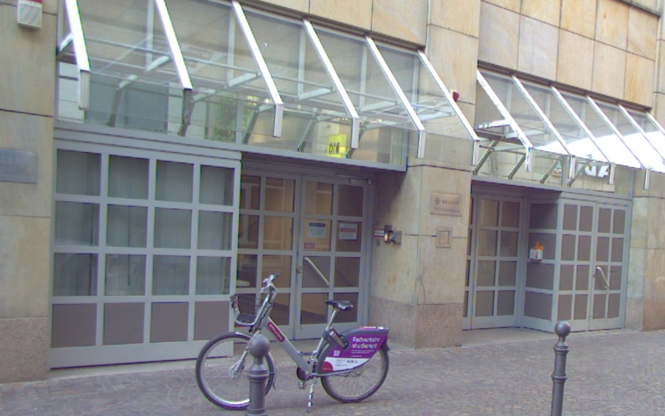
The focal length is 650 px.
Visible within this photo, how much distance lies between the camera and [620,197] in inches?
451

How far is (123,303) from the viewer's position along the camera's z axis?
6.98 metres

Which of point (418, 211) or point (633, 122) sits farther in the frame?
point (633, 122)

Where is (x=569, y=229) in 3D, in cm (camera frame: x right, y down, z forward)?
(405, 35, 1071)

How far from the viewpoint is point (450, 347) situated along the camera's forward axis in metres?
8.62

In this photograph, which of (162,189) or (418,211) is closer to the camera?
(162,189)

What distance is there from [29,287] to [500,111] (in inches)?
232

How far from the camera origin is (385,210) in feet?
30.1

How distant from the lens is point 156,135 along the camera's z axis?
712cm

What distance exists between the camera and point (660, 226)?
11.5m

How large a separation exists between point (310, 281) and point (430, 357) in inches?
77.1

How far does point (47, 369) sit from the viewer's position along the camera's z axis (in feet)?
21.5

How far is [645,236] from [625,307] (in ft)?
4.30

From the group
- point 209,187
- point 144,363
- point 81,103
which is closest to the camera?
point 81,103

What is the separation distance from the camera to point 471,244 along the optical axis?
10574mm

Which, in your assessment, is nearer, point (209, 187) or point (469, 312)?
point (209, 187)

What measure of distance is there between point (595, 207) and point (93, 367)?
27.7ft

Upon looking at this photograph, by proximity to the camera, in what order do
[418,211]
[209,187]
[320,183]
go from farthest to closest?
[320,183] > [418,211] > [209,187]

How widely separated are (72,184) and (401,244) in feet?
13.5

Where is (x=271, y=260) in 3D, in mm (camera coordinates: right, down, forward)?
(-1161, 992, 12684)

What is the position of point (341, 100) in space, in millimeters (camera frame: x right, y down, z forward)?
(114, -1070, 6872)

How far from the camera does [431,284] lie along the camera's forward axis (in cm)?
866

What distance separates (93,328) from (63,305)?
1.18 ft
